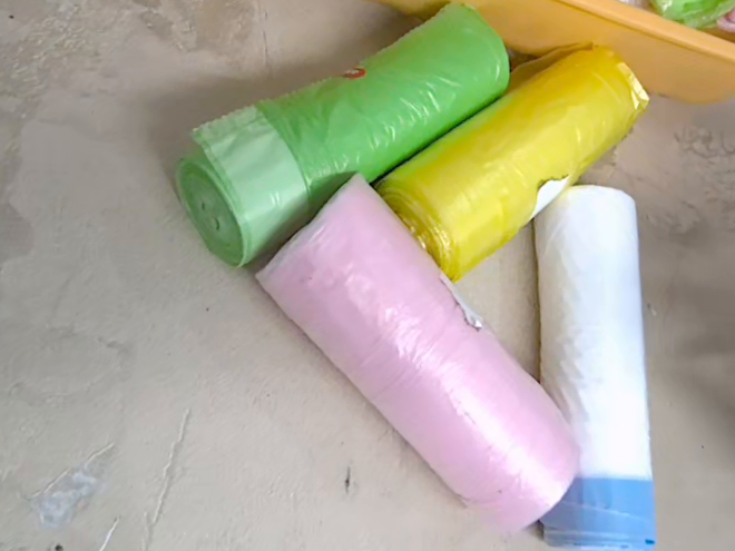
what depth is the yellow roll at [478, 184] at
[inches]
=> That's 11.6 in.
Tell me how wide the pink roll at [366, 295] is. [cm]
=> roughly 4.6 cm
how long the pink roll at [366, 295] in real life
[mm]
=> around 128 mm
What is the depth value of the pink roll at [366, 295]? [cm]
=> Maybe 25.6 cm.
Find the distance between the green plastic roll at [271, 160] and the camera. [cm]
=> It's about 25.8 cm away.
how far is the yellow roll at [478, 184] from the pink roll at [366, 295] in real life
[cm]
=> Straight line: 6.8 cm.
